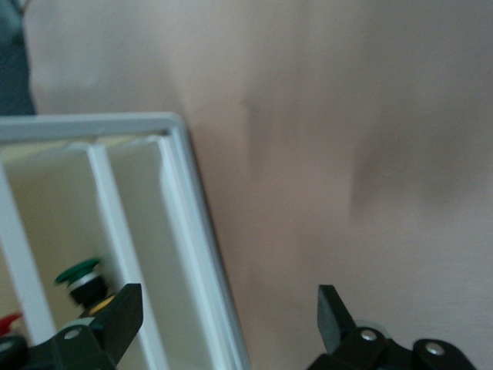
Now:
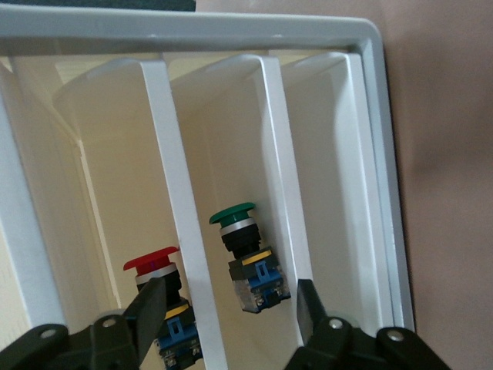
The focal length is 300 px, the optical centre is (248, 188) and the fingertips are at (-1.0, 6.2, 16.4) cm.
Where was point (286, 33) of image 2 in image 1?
[107, 127]
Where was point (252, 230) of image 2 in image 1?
[97, 282]
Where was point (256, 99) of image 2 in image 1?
[89, 175]
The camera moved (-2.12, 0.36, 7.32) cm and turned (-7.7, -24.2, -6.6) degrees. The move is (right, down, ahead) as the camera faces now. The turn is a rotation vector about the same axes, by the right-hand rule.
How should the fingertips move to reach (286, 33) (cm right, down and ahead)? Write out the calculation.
Match in image 1: (107, 127)
Lens distortion: small
Corrected for the turn = (107, 127) rotated by (7.7, 24.2, 6.6) degrees = (250, 83)
Parallax in y = 83 − 33 = 50 px
Pixels from centre = 83 − 188 = -105 px
Depth = (focal length × move down − pixels from centre × move ahead) ÷ parallax = (300 × 0.36 − (-105) × 7.32) ÷ 50 = (108 − (-768.6)) ÷ 50 = 876.6 ÷ 50 = 17.5 cm
Right of the camera = (x − centre x) × depth ÷ focal length = (286 − 248) × 17.5 ÷ 300 = 2.2 cm
Down from the camera = (y − centre y) × depth ÷ focal length = (33 − 188) × 17.5 ÷ 300 = -9.0 cm
Offset = (right, down, depth) − fingertips = (2.2, -9.0, 17.5) − (-1.0, 6.2, 16.4) = (3.2, -15.2, 1.1) cm
Would the fingertips close on that exact spot? no
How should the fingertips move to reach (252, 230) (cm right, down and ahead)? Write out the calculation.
Match in image 1: (97, 282)
Lens distortion: small, but the parallax is too slight for a reliable depth
Depth ≈ 22.5 cm
Right of the camera = (x − centre x) × depth ÷ focal length = (252 − 248) × 22.5 ÷ 300 = 0.3 cm
Down from the camera = (y − centre y) × depth ÷ focal length = (230 − 188) × 22.5 ÷ 300 = 3.1 cm
Offset = (right, down, depth) − fingertips = (0.3, 3.1, 22.5) − (-1.0, 6.2, 16.4) = (1.3, -3.1, 6.1) cm
Would the fingertips close on that exact spot? no
